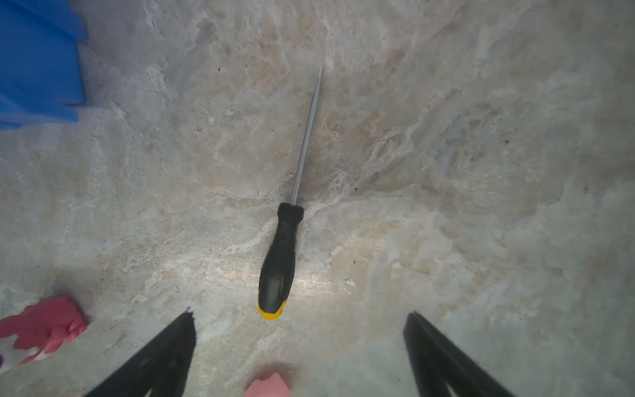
- If this photo were printed mirror-reversed across a two-page spread, which page would the blue bin located at [49, 37] be on, left or right?
- Right
- Which side edge of the image, right or left, would the blue bin located at [49, 37] reach if pushed sideways along the longest route out?
- Right
